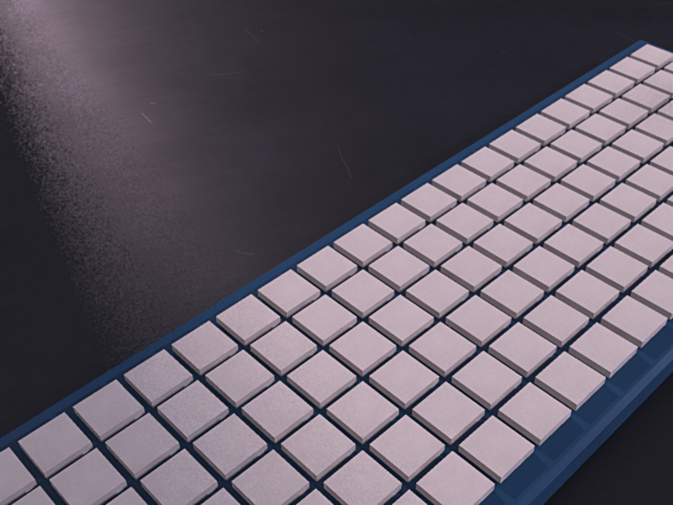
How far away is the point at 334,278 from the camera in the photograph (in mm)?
312

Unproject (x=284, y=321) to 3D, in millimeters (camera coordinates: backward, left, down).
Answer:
(-296, 18, 24)

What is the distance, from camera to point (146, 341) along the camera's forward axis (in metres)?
0.314

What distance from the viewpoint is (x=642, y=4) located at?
0.516 metres

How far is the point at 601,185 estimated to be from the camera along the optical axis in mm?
352

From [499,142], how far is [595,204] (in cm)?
5.6

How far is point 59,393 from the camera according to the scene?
29.6 centimetres

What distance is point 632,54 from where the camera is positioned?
1.426ft

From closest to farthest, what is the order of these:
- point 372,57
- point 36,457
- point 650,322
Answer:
point 36,457, point 650,322, point 372,57

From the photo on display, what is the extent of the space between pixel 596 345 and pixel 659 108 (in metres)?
0.165

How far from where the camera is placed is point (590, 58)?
467 mm

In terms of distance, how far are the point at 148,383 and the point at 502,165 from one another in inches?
6.99

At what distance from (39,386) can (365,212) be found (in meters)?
0.141

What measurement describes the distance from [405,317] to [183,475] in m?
0.093

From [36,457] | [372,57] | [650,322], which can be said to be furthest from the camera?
[372,57]

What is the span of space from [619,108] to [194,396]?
0.244 metres

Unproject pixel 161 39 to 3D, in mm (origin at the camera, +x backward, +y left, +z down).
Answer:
(-494, 102, -124)

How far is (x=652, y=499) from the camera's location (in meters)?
0.260

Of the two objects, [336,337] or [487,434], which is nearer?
[487,434]

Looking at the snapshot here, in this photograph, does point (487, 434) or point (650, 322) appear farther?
point (650, 322)

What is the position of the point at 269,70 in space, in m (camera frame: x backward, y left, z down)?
(-0.464, 0.037, -0.099)

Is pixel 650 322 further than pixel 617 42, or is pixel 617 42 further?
pixel 617 42

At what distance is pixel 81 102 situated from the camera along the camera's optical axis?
0.443m
